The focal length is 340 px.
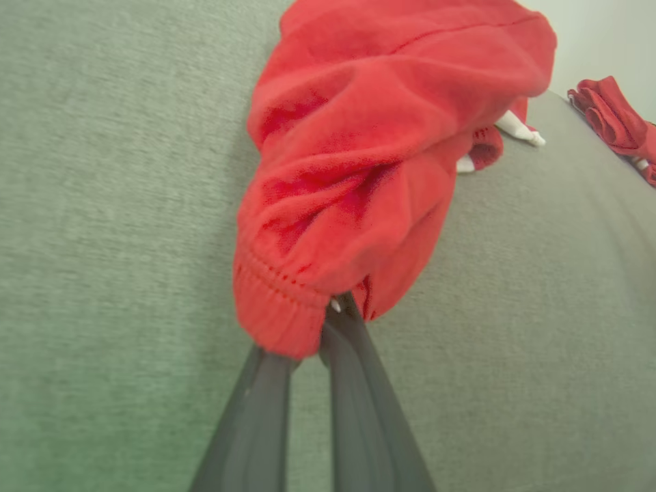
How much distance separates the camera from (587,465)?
0.152 meters

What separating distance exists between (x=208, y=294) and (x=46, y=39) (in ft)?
0.403

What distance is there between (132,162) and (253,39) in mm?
109

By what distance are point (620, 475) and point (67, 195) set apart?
27.2 cm

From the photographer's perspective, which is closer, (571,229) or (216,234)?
(216,234)

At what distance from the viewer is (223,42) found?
0.168 m

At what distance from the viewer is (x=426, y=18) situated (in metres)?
0.147

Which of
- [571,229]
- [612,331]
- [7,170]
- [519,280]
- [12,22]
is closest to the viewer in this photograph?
[7,170]

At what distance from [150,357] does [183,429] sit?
0.023 metres

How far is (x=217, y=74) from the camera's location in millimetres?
154

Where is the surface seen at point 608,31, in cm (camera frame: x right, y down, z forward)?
(51.8, -39.6, 62.3)

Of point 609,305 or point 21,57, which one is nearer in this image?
point 21,57

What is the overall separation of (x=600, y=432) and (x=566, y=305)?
6.5 cm

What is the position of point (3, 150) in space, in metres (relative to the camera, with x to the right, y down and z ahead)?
(-0.104, -0.031, 0.098)

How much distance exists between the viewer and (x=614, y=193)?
1.011 feet

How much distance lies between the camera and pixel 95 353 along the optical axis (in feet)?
0.291

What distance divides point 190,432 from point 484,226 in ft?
0.556

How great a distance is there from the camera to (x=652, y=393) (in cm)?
19.4

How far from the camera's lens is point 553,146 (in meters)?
0.297

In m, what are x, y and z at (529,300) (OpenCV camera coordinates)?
(0.105, 0.028, 0.175)

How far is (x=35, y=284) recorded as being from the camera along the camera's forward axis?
0.088 metres

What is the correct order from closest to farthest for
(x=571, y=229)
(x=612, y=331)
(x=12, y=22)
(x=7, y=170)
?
(x=7, y=170), (x=12, y=22), (x=612, y=331), (x=571, y=229)
